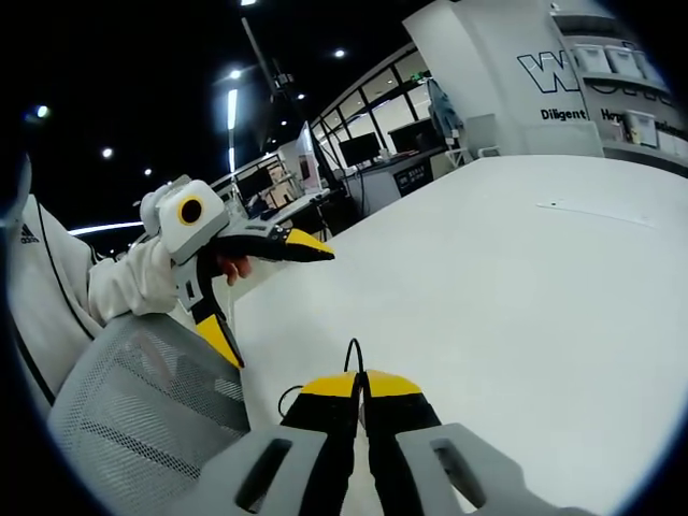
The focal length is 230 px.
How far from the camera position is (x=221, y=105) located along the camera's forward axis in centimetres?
232.1

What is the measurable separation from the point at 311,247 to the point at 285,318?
19.8 cm

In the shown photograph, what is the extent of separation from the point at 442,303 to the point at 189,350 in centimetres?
35.4

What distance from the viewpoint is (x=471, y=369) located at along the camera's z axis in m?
0.161

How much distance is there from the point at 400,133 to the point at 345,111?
1.736 metres

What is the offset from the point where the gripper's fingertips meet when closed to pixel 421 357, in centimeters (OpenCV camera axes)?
(6.0, 2.6, 7.1)

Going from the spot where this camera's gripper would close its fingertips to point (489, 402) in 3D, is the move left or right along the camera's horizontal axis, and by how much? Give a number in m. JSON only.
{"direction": "right", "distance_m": 0.098}

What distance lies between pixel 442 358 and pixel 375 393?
13.2cm

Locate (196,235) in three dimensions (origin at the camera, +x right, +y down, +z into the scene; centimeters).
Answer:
(-15.5, -2.8, 18.4)

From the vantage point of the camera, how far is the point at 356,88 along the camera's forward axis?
10.701ft

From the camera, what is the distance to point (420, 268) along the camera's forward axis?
12.98 inches

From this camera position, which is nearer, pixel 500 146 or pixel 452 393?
pixel 452 393

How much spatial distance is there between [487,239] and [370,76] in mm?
4048

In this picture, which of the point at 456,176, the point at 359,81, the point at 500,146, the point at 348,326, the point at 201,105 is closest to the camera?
the point at 348,326

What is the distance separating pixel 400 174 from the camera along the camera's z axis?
6.678ft

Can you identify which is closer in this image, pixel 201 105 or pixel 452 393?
pixel 452 393

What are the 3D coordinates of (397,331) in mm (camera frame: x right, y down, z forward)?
(47, 73, 239)

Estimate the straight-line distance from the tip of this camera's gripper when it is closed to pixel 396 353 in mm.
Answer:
100

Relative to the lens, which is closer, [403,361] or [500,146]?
[403,361]

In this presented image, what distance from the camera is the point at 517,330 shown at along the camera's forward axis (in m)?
0.167

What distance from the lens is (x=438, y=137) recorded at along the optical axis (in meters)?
2.099

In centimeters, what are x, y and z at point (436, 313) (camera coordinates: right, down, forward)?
(9.2, 5.4, 23.8)

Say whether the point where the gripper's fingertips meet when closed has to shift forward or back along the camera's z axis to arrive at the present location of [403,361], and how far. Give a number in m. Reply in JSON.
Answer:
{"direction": "forward", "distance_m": 0.075}

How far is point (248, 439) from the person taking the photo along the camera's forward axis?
0.150 ft

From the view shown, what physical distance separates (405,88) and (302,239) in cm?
371.6

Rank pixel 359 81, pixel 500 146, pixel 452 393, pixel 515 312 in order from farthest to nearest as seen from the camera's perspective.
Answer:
pixel 359 81
pixel 500 146
pixel 515 312
pixel 452 393

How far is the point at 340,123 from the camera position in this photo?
4.045 m
